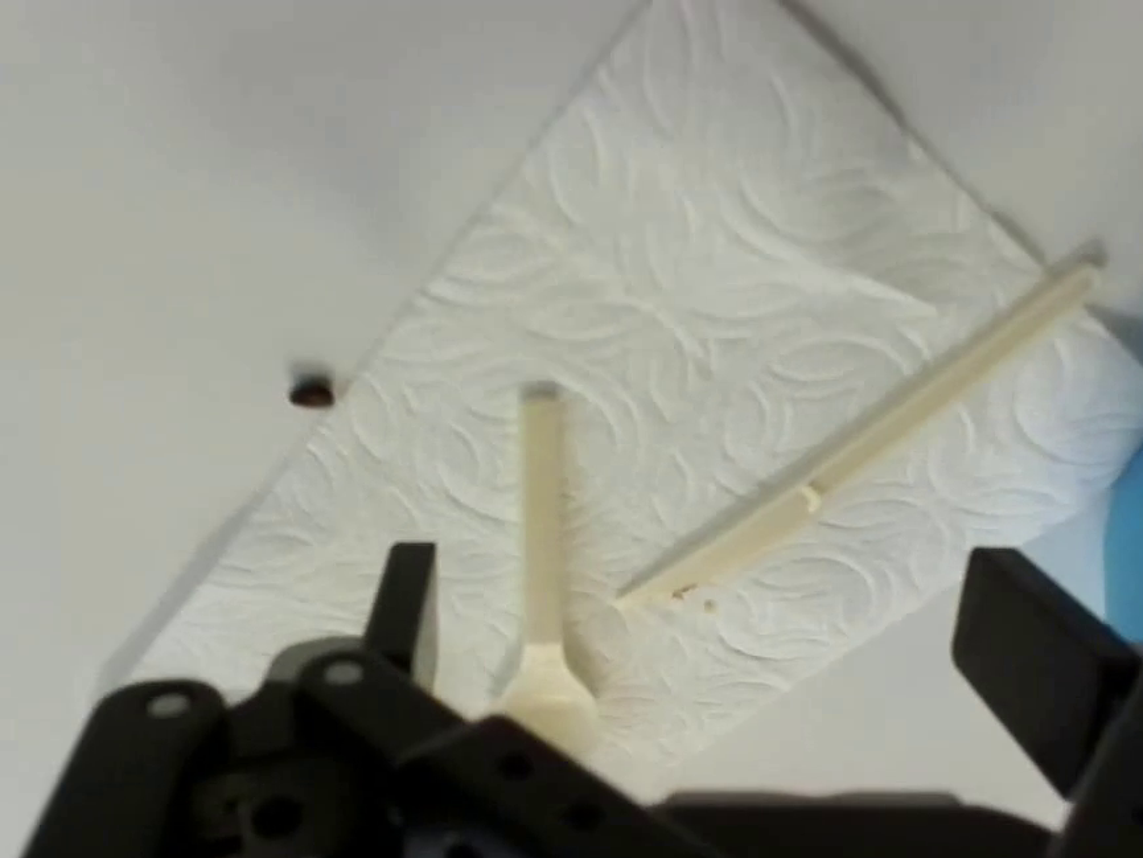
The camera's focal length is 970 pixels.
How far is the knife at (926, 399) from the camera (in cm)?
24.5
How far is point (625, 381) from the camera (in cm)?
23.6
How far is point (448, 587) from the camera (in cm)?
28.0
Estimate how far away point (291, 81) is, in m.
0.185
